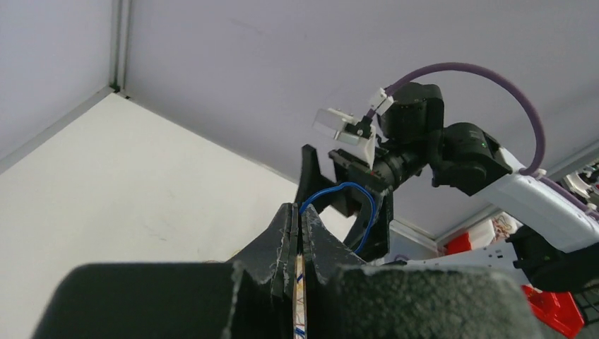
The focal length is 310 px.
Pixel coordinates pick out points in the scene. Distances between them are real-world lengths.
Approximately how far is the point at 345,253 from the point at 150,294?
0.061 meters

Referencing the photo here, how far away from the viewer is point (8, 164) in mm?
530

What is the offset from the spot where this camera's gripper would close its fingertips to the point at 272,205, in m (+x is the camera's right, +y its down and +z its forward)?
(-0.075, 0.063, 0.596)

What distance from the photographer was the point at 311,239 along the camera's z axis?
9.6 centimetres

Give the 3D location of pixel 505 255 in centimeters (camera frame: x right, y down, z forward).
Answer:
(33.3, 13.7, 50.1)

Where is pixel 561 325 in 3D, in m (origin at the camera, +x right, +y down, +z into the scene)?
(0.779, 0.461, 0.914)

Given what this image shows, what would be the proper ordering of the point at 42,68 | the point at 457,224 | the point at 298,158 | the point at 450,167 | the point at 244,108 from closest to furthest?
the point at 450,167 → the point at 42,68 → the point at 244,108 → the point at 298,158 → the point at 457,224

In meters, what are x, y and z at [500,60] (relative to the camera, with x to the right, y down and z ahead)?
(0.384, -0.218, 0.591)

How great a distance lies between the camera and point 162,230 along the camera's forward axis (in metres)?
0.584

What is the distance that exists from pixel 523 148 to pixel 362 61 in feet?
1.414

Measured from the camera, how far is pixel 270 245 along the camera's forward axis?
0.090 m

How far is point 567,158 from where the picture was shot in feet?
2.293

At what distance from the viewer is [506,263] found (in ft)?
1.616

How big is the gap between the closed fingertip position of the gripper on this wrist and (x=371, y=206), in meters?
0.190

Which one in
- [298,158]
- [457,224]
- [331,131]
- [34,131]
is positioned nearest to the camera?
[331,131]

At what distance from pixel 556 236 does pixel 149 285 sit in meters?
0.501

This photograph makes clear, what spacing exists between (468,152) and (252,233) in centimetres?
46.9

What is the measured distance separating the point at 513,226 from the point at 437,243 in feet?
0.729

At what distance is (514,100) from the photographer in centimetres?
63.7

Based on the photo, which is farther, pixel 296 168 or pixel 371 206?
pixel 296 168

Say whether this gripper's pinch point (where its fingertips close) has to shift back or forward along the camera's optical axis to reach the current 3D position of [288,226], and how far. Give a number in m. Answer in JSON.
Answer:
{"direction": "back", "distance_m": 0.042}

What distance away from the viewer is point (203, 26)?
25.43 inches

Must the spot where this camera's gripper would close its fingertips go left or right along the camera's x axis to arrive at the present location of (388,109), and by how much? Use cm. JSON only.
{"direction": "right", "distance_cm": 9.9}

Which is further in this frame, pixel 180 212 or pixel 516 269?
pixel 180 212

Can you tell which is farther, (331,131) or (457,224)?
(457,224)

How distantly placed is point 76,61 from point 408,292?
768 mm

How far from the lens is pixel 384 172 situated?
0.364 meters
